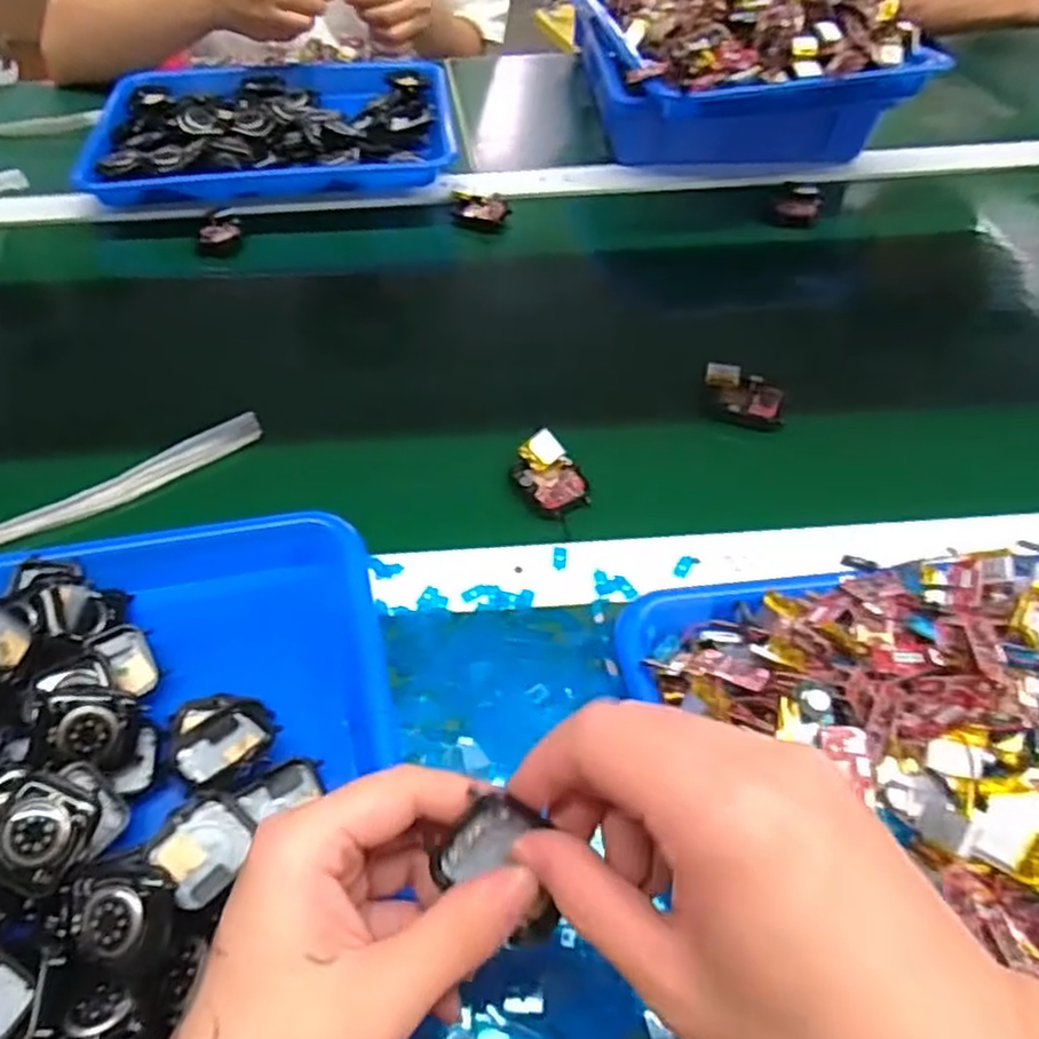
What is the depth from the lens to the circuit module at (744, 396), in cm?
52.1
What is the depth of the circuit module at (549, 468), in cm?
47.1
